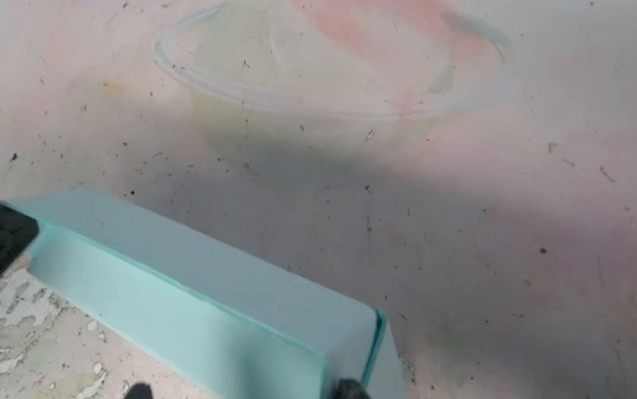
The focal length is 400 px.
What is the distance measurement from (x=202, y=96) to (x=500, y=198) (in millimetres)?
218

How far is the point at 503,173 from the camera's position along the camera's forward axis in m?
0.28

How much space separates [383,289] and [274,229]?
7.6cm

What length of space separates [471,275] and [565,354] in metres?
0.06

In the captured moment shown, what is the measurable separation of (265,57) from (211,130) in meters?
0.07

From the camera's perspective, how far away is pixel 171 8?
0.34 m

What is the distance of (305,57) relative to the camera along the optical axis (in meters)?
0.32

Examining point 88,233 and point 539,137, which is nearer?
point 88,233

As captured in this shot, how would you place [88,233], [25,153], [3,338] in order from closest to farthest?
[88,233] < [3,338] < [25,153]

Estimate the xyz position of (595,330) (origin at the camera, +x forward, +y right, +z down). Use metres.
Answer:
(0.254, 0.143, 0.064)

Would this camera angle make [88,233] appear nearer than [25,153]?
Yes

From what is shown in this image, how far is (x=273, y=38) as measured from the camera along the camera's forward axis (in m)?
0.32

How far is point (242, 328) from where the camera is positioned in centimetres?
11.2

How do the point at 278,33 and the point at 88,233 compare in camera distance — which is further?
the point at 278,33

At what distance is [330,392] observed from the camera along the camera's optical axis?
10.5cm

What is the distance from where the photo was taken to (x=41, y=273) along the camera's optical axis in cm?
16.3

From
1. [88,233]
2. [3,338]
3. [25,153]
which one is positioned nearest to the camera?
[88,233]

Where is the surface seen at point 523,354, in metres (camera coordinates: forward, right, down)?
(0.251, 0.106, 0.077)

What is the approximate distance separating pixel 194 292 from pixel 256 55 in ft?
0.79

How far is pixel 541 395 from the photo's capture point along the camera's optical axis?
0.803 feet

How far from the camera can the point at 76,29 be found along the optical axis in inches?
13.26

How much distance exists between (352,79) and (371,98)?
2.0 cm

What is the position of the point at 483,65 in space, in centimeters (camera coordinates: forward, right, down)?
(30.7, 11.1, -8.9)
